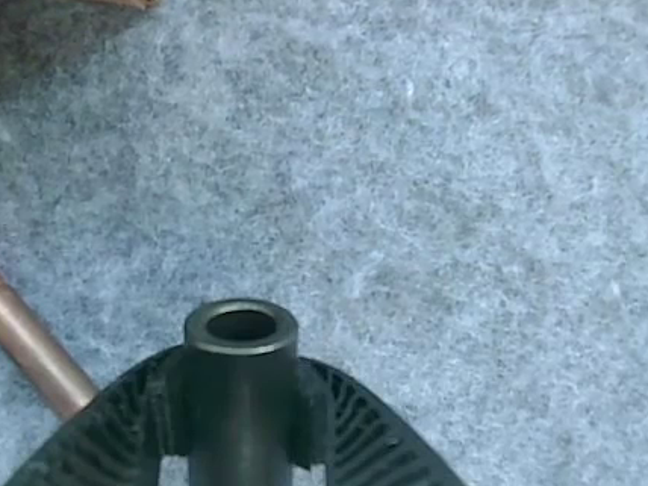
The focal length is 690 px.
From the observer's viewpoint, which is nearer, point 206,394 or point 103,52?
point 206,394

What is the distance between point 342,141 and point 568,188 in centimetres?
5.0

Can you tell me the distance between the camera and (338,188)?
151mm

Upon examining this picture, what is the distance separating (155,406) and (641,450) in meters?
0.106

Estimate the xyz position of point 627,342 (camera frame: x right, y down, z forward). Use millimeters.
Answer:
(65, 21, 151)

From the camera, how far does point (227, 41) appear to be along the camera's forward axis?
0.498 feet

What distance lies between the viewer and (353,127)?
0.151 meters

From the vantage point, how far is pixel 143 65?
0.151 metres

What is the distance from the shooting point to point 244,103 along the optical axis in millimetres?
151

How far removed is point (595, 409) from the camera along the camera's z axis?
0.494 feet

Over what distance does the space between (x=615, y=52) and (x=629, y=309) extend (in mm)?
56

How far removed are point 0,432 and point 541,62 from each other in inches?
5.62

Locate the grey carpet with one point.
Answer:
[553,188]

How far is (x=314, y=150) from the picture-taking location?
0.151 metres

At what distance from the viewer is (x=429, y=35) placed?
152mm

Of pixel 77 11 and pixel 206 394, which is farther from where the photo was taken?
pixel 77 11

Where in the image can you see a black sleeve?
[238, 467]

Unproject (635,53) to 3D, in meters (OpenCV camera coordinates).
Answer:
(0.068, -0.041, 0.153)
